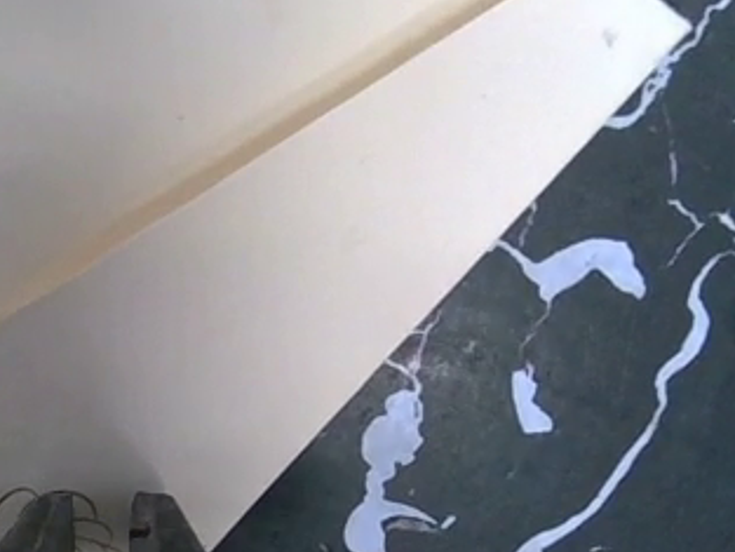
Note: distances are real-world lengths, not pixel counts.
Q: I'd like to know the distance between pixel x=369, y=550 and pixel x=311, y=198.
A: It comes to 56 millimeters.
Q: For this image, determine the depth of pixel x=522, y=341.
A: 148 millimeters or so.
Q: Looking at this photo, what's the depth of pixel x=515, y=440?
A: Pixel x=515, y=440 sits about 153 millimeters away.
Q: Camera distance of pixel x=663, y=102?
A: I'd say 140 millimeters.
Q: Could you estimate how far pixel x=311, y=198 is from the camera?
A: Around 135 millimeters.
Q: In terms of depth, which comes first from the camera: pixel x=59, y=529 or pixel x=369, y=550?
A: Pixel x=59, y=529 is the nearer one.
